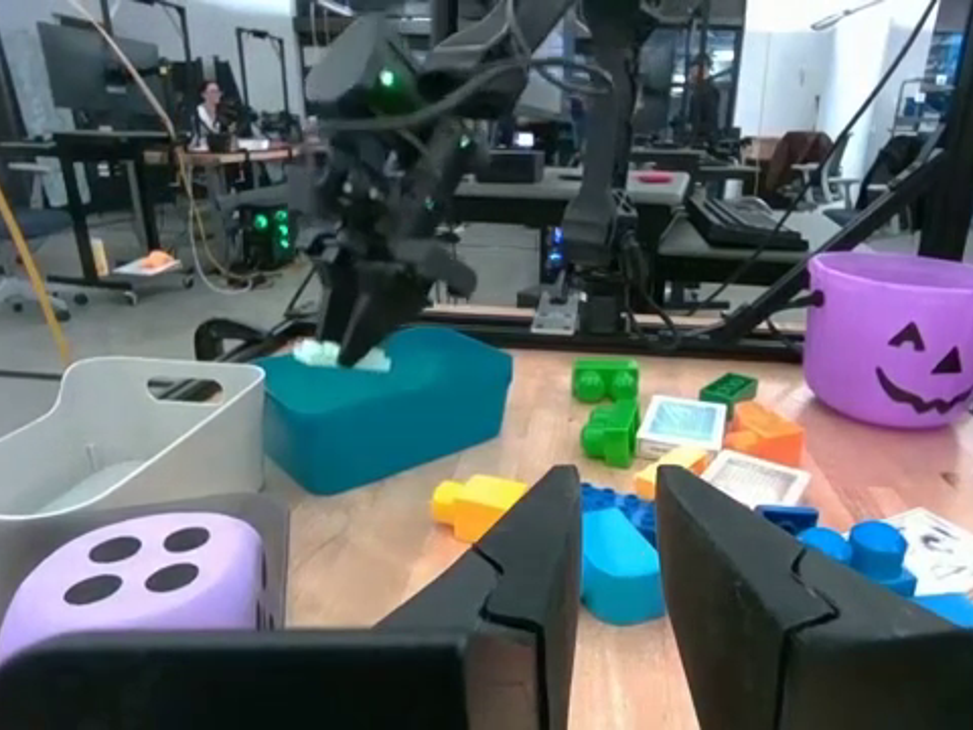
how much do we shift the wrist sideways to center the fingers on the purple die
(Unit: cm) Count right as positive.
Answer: -15.7
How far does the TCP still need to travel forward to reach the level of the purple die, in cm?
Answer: 10.7
